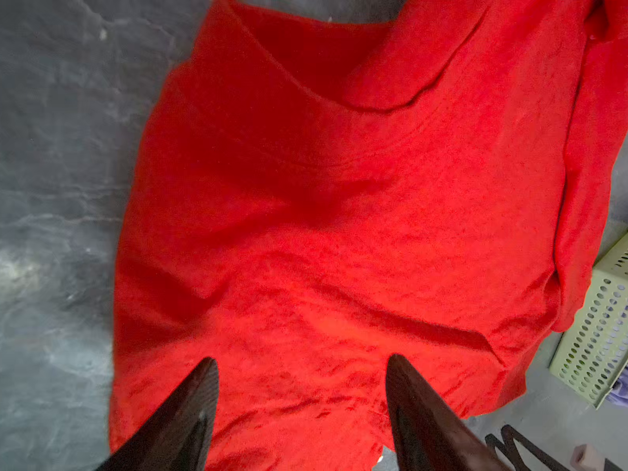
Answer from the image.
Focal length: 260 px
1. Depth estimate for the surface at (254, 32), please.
3.3 in
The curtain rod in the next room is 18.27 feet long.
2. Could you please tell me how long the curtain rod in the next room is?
18.27 feet
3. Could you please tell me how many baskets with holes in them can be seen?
One basket
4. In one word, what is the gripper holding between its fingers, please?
Nothing
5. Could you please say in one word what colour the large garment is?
Red
